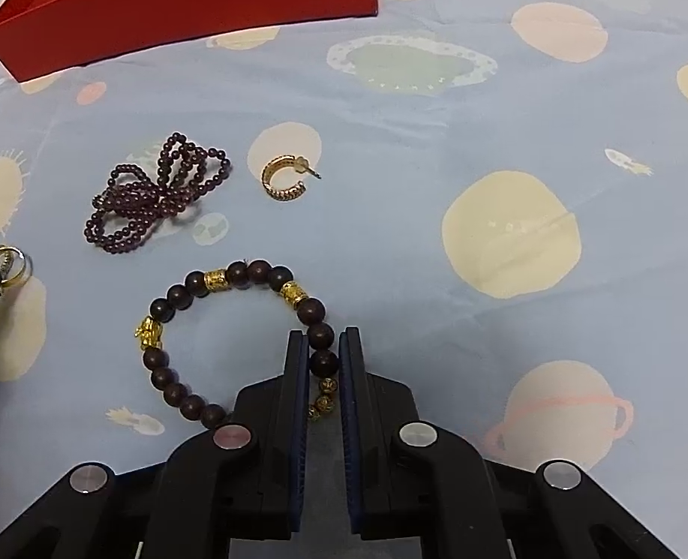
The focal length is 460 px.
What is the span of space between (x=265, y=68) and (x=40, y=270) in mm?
135

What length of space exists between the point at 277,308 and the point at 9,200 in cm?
16.1

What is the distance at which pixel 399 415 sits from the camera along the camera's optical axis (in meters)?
0.089

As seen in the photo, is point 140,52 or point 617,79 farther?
point 140,52

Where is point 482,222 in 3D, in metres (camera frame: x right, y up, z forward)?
(0.046, 0.018, 0.148)

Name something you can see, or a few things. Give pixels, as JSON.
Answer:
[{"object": "dark purple bead strand", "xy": [158, 193]}]

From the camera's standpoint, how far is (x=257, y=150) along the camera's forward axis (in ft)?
0.571

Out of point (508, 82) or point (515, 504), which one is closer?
point (515, 504)

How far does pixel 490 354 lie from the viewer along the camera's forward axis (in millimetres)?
131

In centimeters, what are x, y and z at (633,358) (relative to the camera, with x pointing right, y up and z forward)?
(8.9, -2.6, 12.2)

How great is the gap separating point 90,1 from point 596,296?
26.0 centimetres

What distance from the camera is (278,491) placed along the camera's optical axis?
0.069m

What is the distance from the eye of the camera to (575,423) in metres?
0.119

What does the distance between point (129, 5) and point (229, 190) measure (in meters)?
0.123

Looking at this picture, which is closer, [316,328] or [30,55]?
[316,328]

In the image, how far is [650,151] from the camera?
14.8 centimetres

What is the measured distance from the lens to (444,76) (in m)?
0.175

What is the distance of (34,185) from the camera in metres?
0.189
